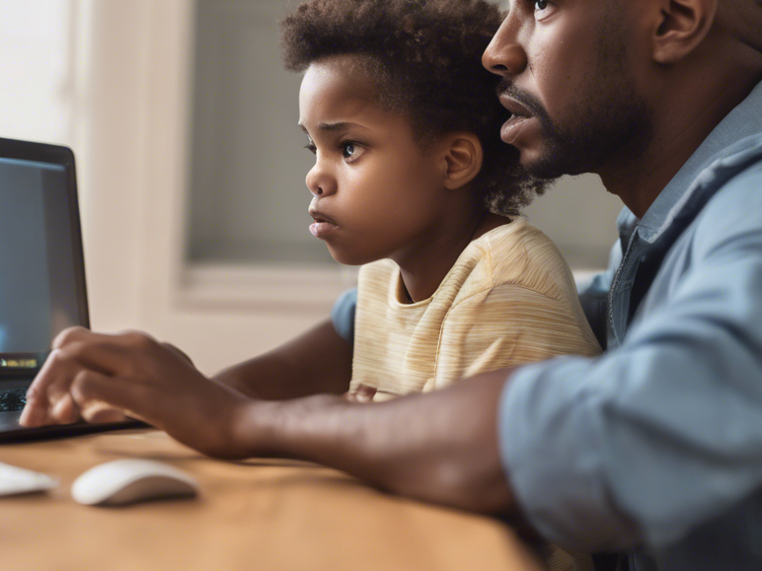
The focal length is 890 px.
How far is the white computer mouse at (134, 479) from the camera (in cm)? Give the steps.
Endpoints: (71, 495), (195, 480)
Physical size ~ 9.4 cm
Apparent size = sqrt((195 - 71)**2 + (495 - 480)**2) = 125 px
Distance = focal length * physical size / apparent size = 890 * 9.4 / 125 = 66.9 cm
